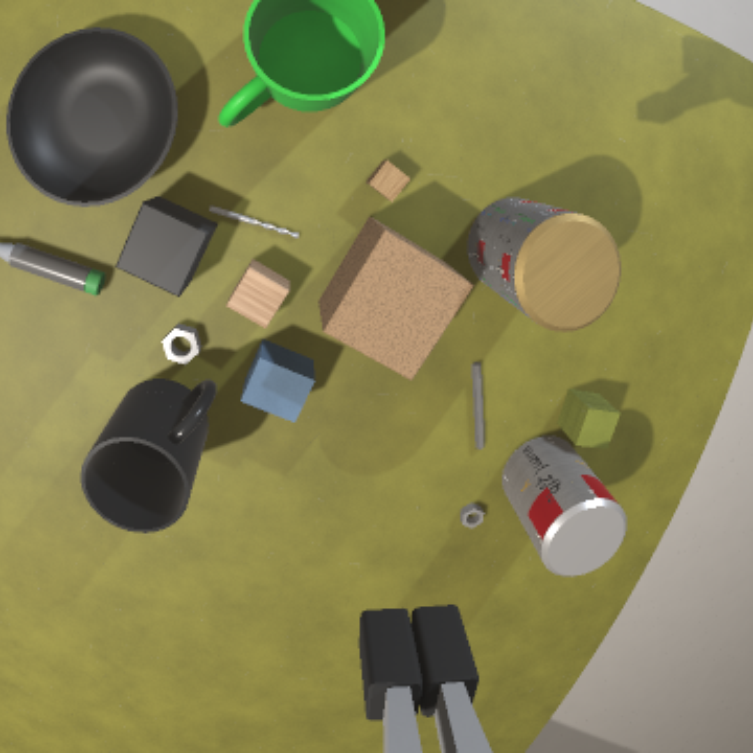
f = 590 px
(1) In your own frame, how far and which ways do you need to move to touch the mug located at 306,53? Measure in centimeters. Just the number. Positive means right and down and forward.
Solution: [-1.9, -16.5, 34.0]
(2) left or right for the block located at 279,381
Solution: left
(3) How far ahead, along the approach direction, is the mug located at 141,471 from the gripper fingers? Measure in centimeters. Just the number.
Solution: 31.7
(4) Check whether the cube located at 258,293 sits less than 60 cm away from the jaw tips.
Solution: yes
